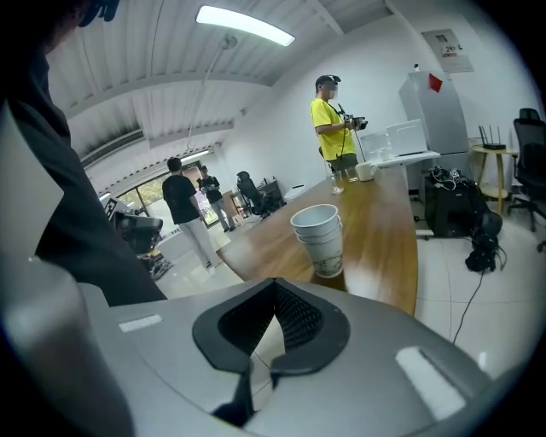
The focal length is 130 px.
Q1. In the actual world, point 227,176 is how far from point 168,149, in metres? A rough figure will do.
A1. 2.4

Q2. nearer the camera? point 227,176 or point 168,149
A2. point 168,149

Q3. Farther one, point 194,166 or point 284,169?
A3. point 194,166

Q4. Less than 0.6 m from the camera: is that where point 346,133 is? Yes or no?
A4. No.

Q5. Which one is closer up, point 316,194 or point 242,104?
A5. point 316,194

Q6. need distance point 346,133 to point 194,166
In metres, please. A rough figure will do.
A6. 5.3

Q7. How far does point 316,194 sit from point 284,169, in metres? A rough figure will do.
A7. 2.4

